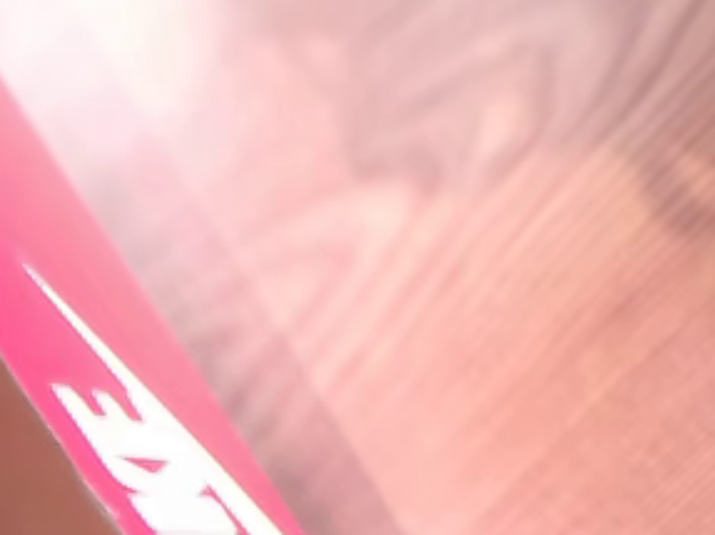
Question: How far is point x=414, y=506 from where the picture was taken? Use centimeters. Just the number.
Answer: 29.3

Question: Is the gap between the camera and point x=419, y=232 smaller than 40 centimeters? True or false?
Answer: true

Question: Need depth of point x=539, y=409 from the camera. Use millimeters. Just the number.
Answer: 286

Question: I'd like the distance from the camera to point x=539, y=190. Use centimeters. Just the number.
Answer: 28.4

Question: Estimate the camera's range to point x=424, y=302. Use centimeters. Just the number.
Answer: 29.1

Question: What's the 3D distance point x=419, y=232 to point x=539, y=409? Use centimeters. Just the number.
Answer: 5.5

